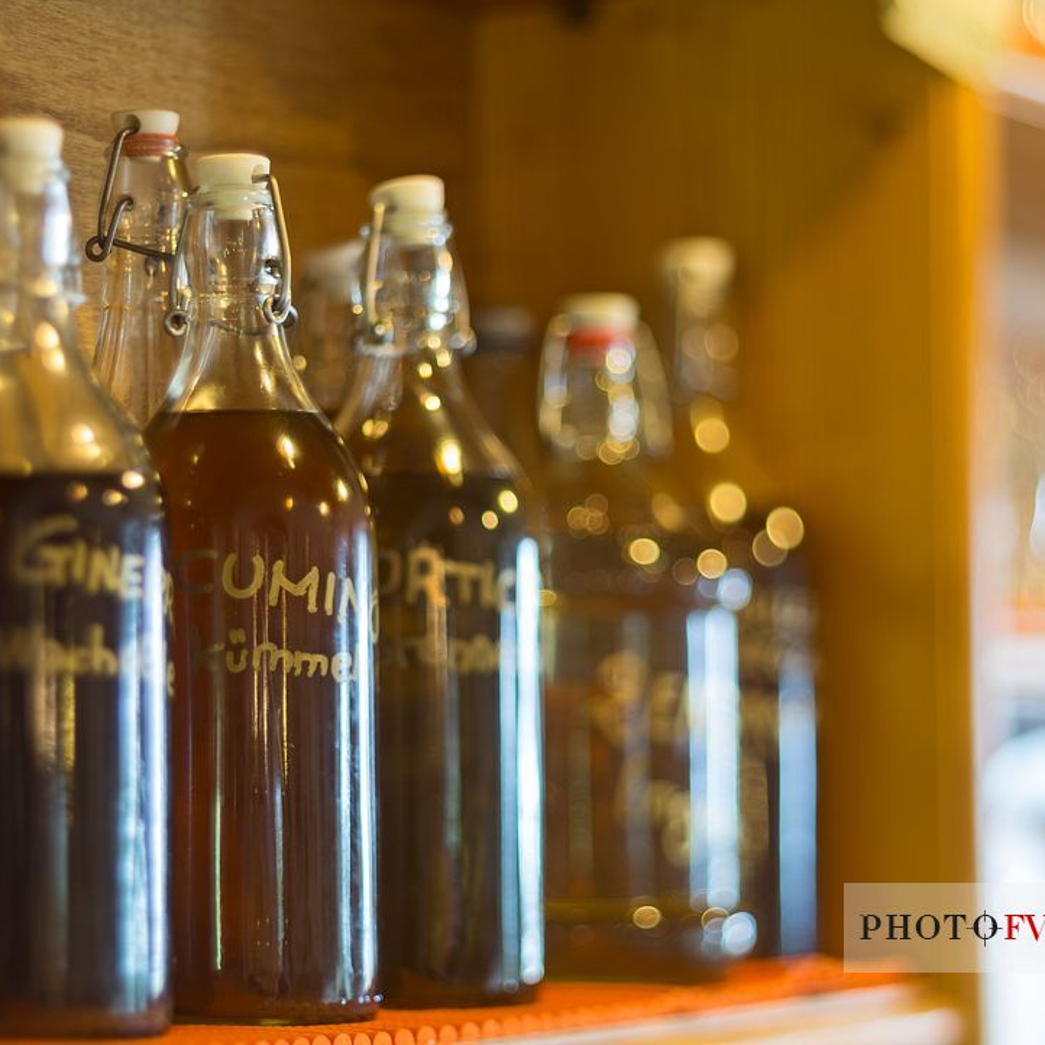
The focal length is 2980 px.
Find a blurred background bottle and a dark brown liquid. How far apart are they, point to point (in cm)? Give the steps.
Blurred background bottle: at (61, 634), depth: about 98.1 cm
Dark brown liquid: at (269, 718), depth: about 106.9 cm
Offset in the image plane: about 7.1 cm
Depth offset = 106.9 - 98.1 = 8.8 cm
Distance = sqrt(offset in the image plane^2 + depth offset^2) = sqrt(7.1^2 + 8.8^2) = 11.3 cm
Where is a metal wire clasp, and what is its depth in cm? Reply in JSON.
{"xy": [269, 301], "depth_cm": 111.2}
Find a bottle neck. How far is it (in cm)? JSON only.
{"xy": [233, 314], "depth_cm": 111.2}
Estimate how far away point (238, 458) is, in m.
1.074
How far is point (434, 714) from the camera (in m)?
1.152
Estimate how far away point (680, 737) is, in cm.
135.7
